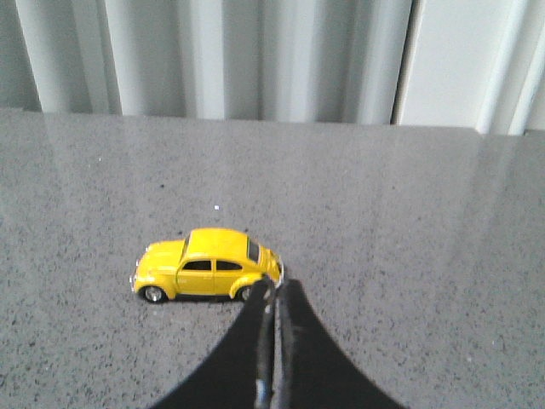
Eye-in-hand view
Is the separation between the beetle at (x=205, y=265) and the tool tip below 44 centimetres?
Yes

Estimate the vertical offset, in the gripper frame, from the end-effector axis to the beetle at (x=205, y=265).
Down 7.8 centimetres

